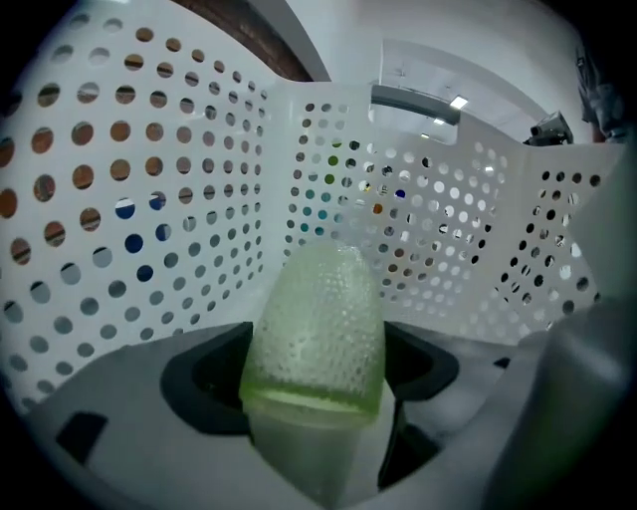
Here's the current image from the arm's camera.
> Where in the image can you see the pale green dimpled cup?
(313,328)
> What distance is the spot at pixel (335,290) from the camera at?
0.092 m
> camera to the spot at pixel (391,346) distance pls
0.081 m
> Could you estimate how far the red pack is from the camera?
not in the image
